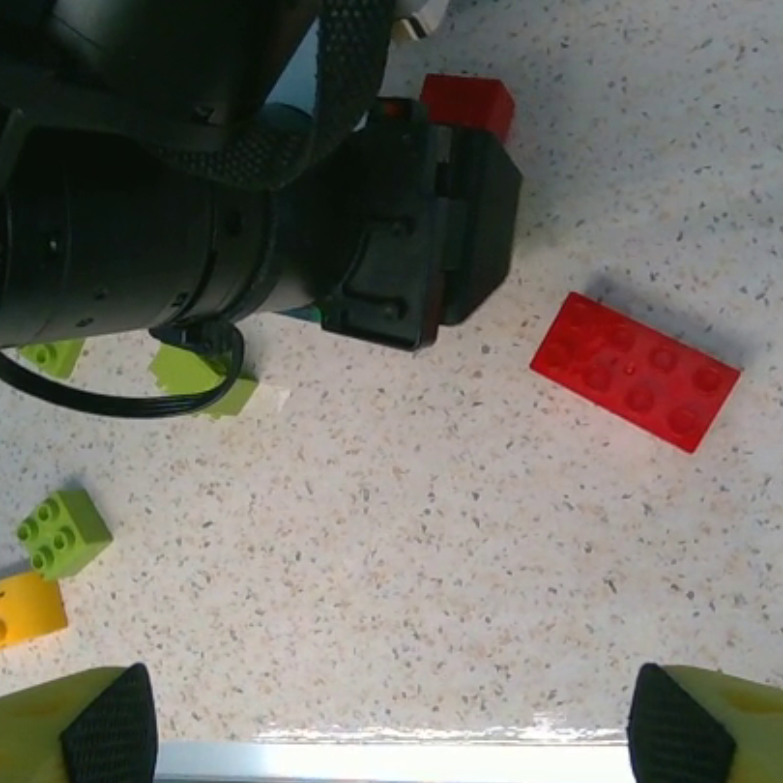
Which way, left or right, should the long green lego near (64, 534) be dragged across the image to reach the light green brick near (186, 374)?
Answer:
right
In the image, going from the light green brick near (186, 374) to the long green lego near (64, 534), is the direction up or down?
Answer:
down
